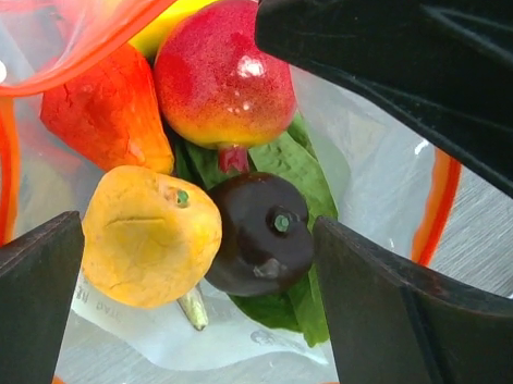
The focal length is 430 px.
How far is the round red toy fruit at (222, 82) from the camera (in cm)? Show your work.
Physical span: about 6.8 cm
Endpoints: (189, 17), (253, 144)
Span in the image = sqrt((253 - 189)^2 + (144 - 17)^2) = 142 px
Depth = focal length * physical span / span in the image = 430 * 6.8 / 142 = 20.6 cm
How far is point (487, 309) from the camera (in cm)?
6.8
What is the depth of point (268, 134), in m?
0.204
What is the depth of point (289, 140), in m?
0.236
